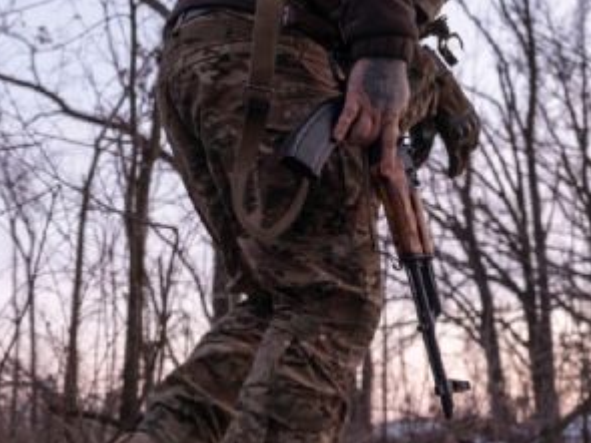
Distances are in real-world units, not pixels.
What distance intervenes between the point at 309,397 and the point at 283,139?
52 cm

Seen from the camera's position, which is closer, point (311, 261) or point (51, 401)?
point (311, 261)

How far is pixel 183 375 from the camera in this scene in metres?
2.11

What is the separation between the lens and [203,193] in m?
2.24

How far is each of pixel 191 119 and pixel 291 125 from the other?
0.28 metres

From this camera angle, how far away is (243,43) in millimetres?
2068

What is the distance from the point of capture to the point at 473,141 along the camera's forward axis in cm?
251

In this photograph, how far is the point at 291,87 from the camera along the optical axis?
203 centimetres

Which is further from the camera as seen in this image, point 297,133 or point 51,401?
point 51,401

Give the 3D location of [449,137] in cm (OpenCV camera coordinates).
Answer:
(40, -22, 247)

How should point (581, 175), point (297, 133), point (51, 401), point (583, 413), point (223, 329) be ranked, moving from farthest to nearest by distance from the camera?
point (581, 175) > point (583, 413) > point (51, 401) > point (223, 329) > point (297, 133)

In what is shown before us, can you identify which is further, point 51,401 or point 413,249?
point 51,401

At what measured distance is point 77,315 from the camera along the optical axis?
191 inches

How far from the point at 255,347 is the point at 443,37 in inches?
38.4

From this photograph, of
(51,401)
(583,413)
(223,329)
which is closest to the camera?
(223,329)

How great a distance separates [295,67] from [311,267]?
443mm

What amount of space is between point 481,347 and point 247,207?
32.7 ft

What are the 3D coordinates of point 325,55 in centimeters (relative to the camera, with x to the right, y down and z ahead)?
(7, -37, 215)

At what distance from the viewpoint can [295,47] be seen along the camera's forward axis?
2085mm

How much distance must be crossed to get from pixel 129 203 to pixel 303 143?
3.10 metres

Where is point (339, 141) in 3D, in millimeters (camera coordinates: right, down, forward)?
(87, -159, 1900)

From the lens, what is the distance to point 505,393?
30.8 ft

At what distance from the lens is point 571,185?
11.0 meters
